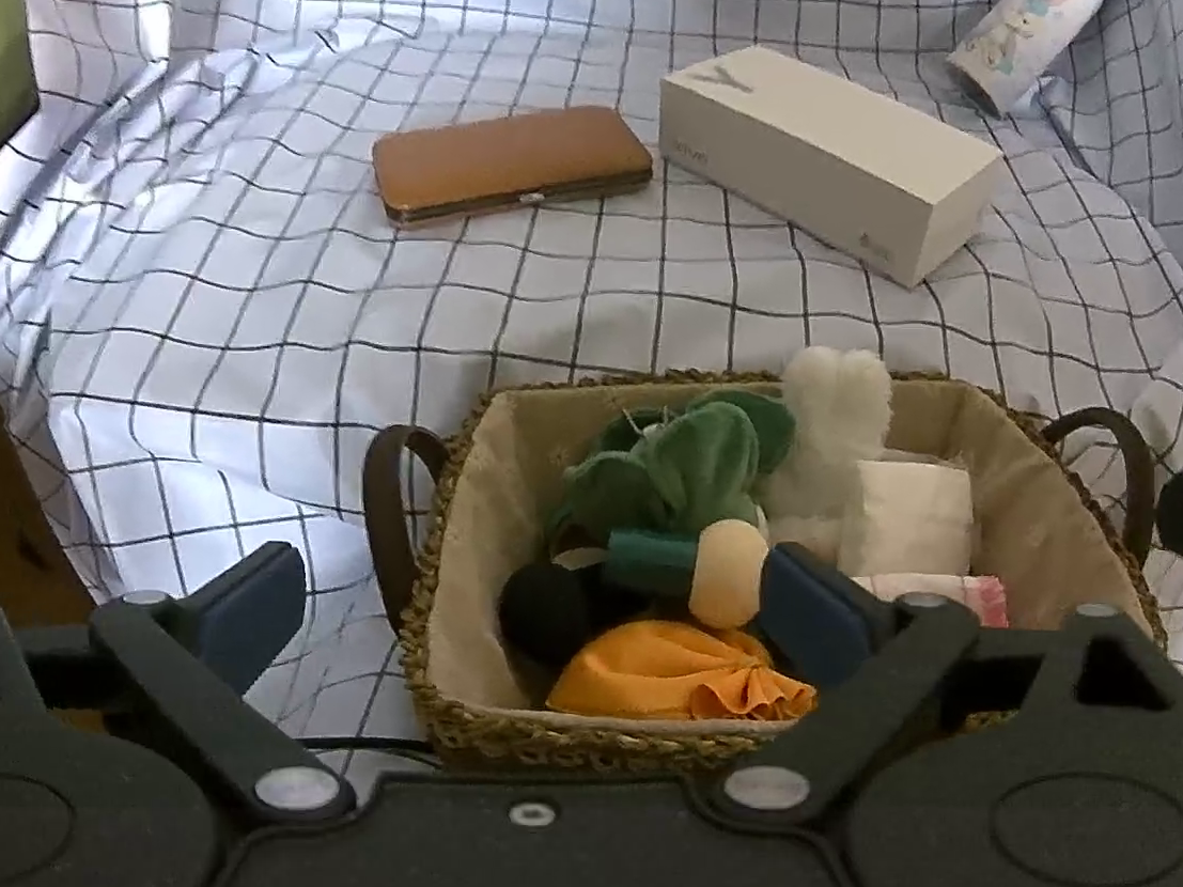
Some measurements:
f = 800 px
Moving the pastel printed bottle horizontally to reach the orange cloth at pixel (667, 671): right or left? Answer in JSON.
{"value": "left"}
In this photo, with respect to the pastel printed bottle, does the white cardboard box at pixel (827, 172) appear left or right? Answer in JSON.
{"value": "left"}
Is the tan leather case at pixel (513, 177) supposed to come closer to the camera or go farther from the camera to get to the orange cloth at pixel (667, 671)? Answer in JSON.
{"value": "closer"}
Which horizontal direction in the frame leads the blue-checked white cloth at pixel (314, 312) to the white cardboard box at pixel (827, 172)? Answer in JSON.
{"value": "right"}
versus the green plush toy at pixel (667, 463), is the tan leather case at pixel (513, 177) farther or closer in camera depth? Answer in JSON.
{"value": "farther"}
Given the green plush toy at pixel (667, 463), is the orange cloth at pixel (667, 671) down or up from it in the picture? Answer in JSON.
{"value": "down"}
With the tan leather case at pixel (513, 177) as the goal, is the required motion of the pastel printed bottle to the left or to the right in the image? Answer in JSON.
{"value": "left"}
